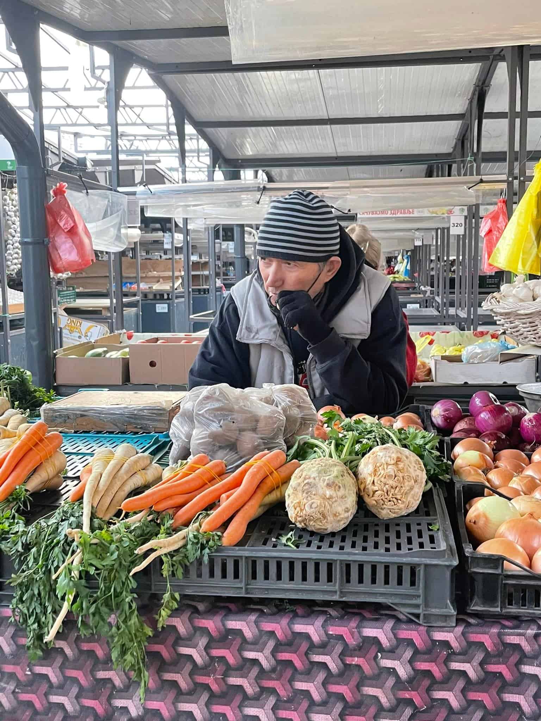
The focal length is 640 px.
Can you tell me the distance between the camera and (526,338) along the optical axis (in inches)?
137

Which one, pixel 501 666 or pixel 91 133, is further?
pixel 91 133

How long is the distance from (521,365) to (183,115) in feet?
17.4

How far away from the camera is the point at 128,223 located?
6418 mm

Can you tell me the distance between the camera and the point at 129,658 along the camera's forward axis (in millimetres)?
1188

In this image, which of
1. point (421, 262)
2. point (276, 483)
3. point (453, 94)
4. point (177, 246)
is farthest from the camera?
point (421, 262)

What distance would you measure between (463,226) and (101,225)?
12.5ft

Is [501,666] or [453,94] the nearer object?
[501,666]

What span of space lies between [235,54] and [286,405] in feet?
4.28

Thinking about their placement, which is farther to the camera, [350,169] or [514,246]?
[350,169]

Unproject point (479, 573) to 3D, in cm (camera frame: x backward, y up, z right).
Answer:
(-126, -42, 41)

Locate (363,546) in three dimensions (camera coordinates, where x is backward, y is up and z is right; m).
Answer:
(-1.32, -0.38, 0.19)

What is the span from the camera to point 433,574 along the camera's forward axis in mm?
1241

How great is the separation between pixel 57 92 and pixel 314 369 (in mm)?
13714

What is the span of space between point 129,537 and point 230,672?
13.1 inches

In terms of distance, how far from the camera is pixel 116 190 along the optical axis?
6.50 meters

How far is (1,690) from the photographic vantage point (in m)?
1.32

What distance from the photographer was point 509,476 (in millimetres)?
1829

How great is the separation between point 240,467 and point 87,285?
11.9 meters

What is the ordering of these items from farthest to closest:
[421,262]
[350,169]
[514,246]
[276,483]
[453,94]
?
1. [421,262]
2. [350,169]
3. [453,94]
4. [514,246]
5. [276,483]

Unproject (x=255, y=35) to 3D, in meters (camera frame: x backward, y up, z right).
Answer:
(-2.14, 1.09, -0.05)

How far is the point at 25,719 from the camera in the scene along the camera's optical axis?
131cm

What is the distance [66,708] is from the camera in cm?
130
